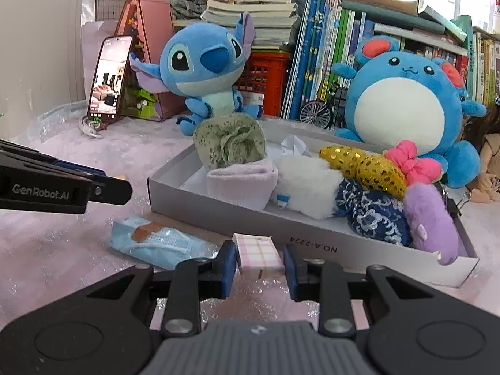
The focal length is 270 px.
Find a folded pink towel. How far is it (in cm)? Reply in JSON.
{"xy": [243, 183], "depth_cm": 23.1}
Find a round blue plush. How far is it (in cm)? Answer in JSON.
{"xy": [398, 96], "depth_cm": 35.1}
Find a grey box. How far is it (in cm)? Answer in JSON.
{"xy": [310, 244], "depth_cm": 20.1}
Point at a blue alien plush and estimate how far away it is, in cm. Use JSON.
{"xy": [204, 70], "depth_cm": 38.0}
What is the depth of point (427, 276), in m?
0.183
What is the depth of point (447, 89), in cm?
32.6
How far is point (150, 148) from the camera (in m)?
0.359
